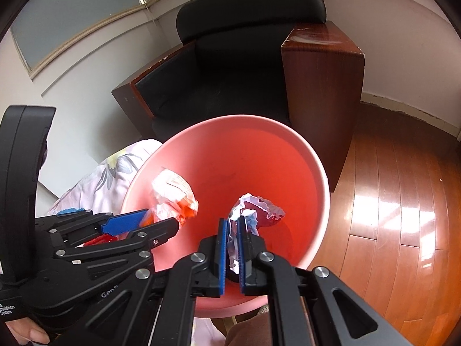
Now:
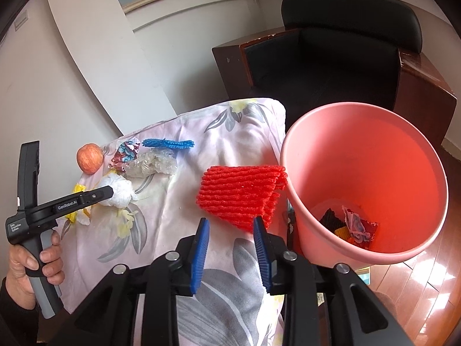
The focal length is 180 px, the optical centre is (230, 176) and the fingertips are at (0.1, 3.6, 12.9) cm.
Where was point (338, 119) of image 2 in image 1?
[189, 146]
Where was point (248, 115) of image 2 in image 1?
[118, 170]
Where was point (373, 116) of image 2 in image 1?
[227, 128]
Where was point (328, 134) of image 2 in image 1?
[187, 164]
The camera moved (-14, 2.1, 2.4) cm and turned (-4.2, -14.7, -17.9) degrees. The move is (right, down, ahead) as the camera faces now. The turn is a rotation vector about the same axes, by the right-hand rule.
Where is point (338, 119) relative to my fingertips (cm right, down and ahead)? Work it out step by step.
In image 1: (189, 146)
Lens distortion: too large to triangulate
Estimated depth ≈ 22.4 cm
Right of the camera ≈ 16.2 cm
Down from the camera ≈ -8.6 cm
Offset = (right, down, depth) - fingertips = (16.2, -8.6, 22.4) - (0.1, 3.6, 12.9) = (16.1, -12.2, 9.5) cm
Would closing now pinch that exact spot? no
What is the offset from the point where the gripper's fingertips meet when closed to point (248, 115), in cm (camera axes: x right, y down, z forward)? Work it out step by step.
In image 1: (118, 170)
Lens distortion: too large to triangulate
Estimated depth ≈ 29.1 cm
Right of the camera ≈ 3.1 cm
Down from the camera ≈ -10.4 cm
Offset = (right, down, depth) - fingertips = (3.1, -10.4, 29.1) - (0.1, 3.6, 12.9) = (3.0, -14.0, 16.2) cm
Would closing now pinch that exact spot? no
